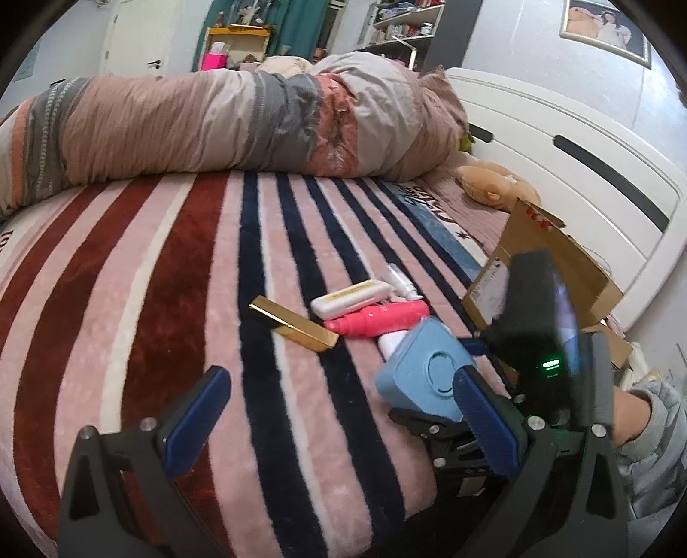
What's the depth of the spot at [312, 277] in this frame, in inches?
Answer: 12.5 inches
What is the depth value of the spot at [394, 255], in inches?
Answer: 16.1 inches
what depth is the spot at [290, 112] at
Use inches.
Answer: 17.7 inches
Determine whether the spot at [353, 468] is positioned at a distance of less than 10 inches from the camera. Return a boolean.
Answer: true
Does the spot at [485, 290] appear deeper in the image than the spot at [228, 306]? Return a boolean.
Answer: true
